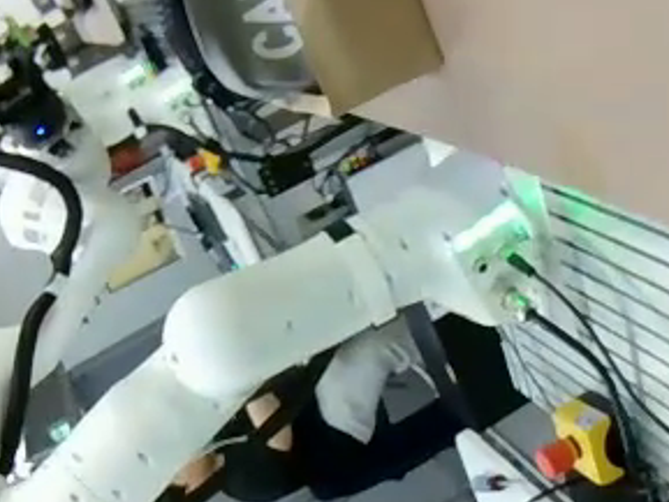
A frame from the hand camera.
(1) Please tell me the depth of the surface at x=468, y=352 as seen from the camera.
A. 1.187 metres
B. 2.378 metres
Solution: B.
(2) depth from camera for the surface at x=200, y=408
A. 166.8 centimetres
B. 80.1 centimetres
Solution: B.
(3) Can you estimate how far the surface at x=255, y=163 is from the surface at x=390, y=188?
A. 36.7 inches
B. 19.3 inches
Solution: B.
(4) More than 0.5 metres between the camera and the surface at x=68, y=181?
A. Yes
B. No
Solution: A.
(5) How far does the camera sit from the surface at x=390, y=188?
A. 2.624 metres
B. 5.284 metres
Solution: A.
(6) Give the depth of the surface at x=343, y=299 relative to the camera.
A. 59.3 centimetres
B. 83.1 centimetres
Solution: B.
